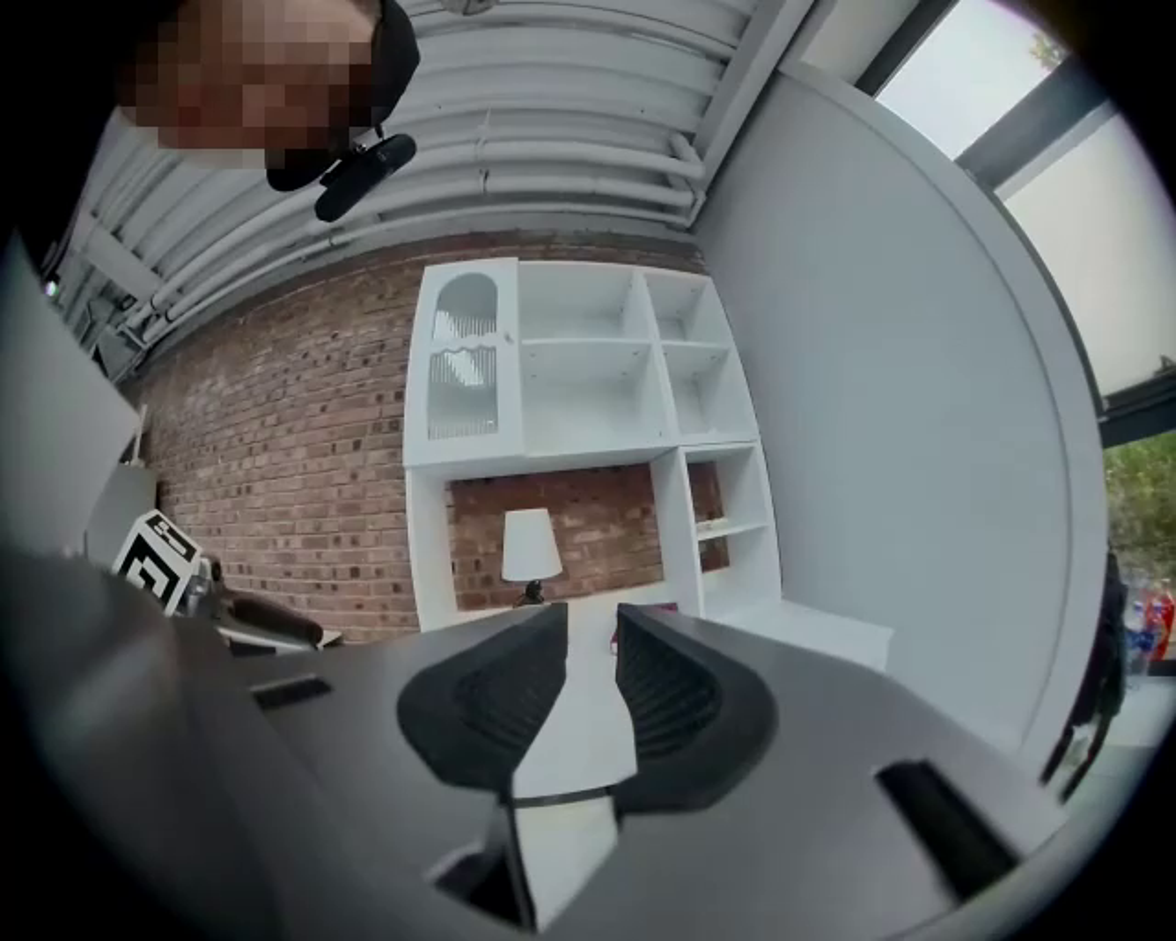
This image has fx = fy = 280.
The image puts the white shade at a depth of 67.3 centimetres.
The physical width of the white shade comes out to 13.2 centimetres.
